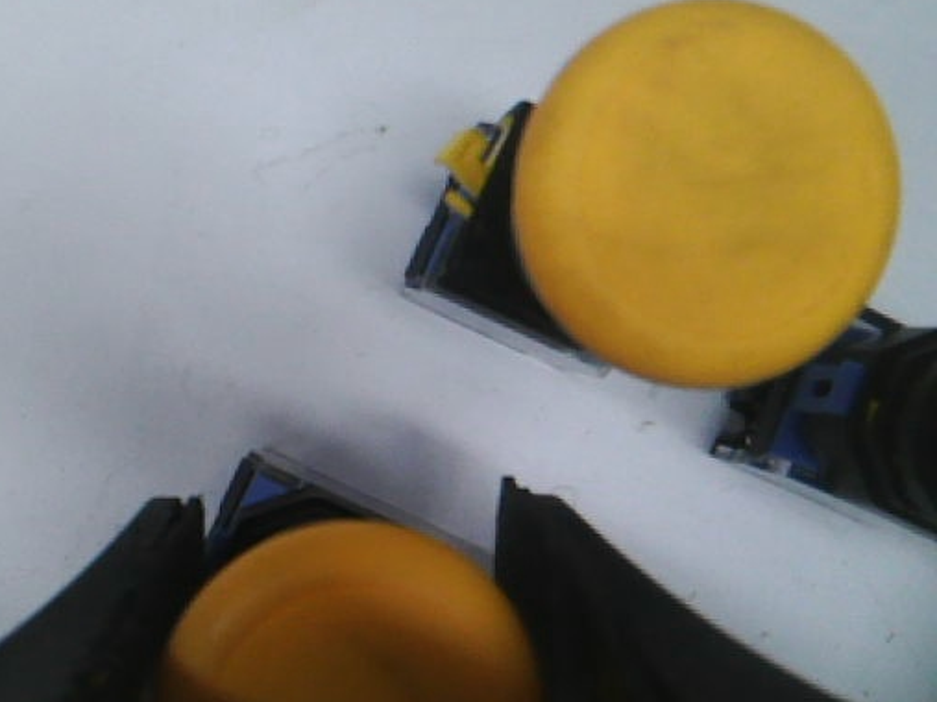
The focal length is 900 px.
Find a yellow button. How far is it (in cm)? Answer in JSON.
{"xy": [708, 174], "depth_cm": 8.8}
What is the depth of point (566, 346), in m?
0.136
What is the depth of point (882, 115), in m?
0.091
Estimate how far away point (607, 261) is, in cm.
8.8
